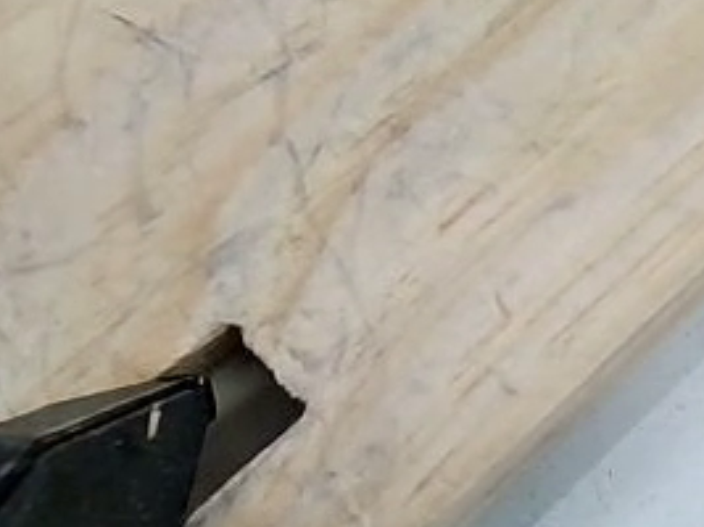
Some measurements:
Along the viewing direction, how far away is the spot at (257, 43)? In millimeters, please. Approximately 112 mm.
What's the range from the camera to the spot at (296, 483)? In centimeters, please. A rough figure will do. Approximately 9 cm.
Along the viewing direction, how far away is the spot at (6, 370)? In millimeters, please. Approximately 102 mm.
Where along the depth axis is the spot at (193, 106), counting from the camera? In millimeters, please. Approximately 110 mm.
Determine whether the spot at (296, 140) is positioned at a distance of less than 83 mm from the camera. No.
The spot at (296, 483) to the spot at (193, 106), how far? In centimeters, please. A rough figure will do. Approximately 5 cm.
